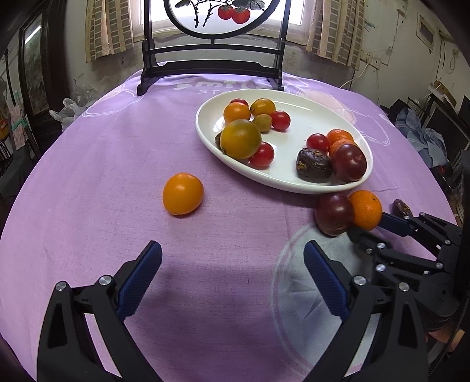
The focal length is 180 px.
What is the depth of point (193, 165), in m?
0.201
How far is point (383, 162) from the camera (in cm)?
24.9
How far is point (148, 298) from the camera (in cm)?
11.1
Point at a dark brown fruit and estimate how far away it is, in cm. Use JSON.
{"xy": [333, 211], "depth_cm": 13.9}
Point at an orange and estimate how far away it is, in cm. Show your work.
Location: (183, 191)
Opposite edges: (183, 172), (183, 214)
Size in the image = 214 - 172 = 42 px
Physical size: about 3.6 cm
Depth = focal length * physical size / size in the image = 180 * 3.6 / 42 = 15.4 cm
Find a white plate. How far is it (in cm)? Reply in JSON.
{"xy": [310, 117], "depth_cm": 28.9}
